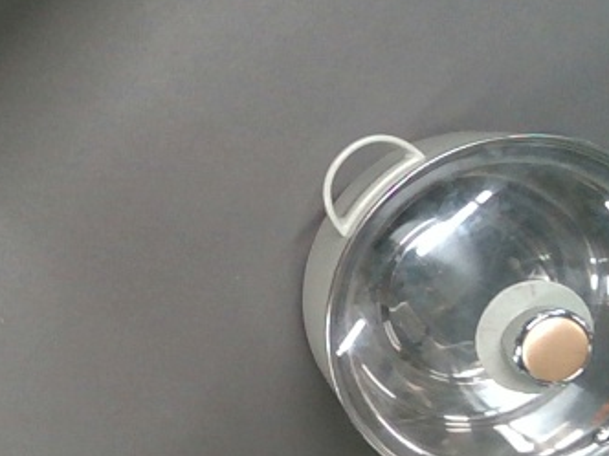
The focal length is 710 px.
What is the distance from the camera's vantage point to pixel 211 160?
0.571m

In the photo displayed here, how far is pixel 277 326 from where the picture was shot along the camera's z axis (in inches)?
23.24

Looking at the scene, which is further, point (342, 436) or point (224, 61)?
point (342, 436)

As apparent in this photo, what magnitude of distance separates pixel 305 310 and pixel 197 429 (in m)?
0.149

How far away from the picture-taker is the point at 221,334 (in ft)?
1.919

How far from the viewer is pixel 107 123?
0.558 metres

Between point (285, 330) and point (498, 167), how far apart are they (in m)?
0.208

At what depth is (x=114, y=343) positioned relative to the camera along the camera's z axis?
1.886 feet

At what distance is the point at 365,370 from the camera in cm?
49.6

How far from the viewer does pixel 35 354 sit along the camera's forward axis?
56.8cm

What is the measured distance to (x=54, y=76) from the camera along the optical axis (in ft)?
1.806

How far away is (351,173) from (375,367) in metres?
0.160

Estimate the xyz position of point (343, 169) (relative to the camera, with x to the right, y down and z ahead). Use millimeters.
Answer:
(30, -46, 583)

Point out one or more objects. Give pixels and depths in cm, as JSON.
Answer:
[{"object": "pot", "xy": [507, 315], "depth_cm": 42.7}]

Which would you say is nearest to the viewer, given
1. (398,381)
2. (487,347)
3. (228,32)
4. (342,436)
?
(487,347)

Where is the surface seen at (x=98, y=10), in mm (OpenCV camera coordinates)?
(-161, -170, 550)

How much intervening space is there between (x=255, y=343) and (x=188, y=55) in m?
0.238

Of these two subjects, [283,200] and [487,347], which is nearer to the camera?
[487,347]
